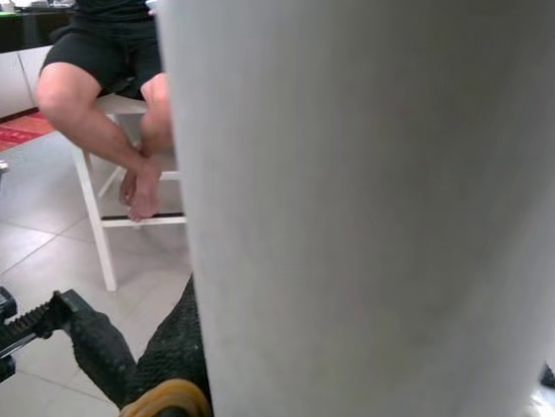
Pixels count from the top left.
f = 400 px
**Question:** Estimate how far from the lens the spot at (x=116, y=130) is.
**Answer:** 1.024m

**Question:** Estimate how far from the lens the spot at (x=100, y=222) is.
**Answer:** 1.155m

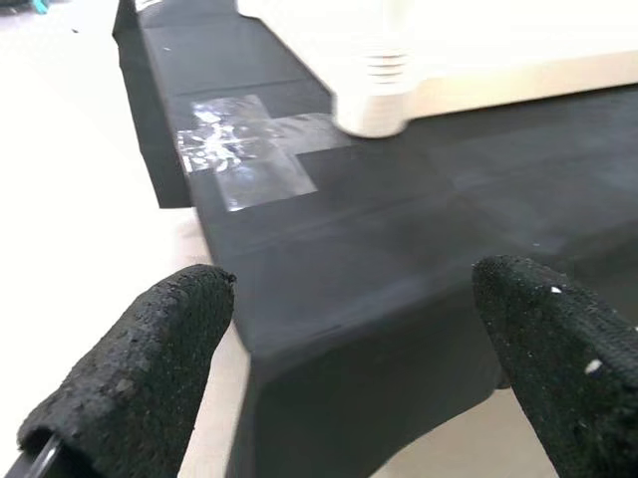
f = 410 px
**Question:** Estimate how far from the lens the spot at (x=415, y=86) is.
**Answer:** 0.267m

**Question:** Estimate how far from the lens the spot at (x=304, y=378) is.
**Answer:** 0.165m

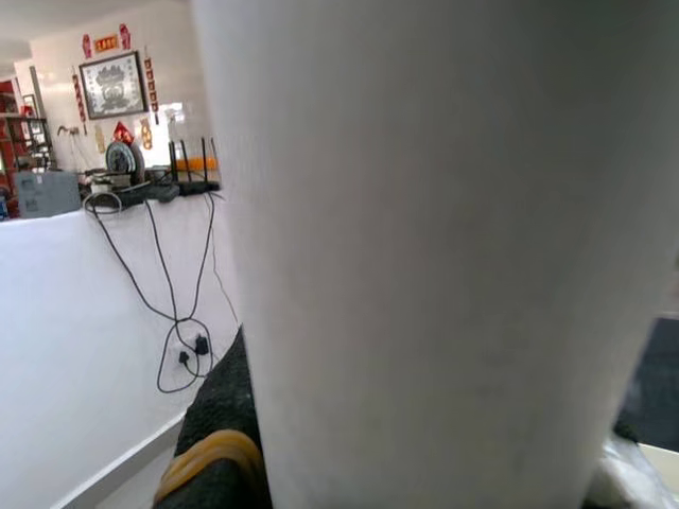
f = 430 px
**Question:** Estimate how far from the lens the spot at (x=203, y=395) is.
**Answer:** 0.078m

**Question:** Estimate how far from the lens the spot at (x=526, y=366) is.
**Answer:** 0.049m

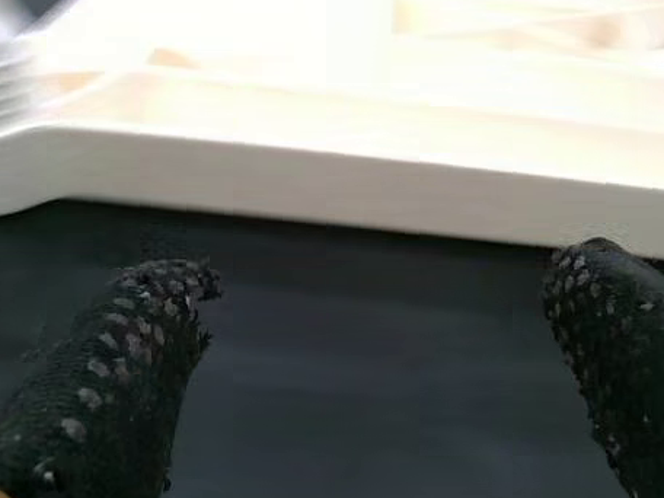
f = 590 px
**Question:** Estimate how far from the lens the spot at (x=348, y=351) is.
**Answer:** 0.207m

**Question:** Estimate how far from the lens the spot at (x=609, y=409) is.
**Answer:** 0.083m

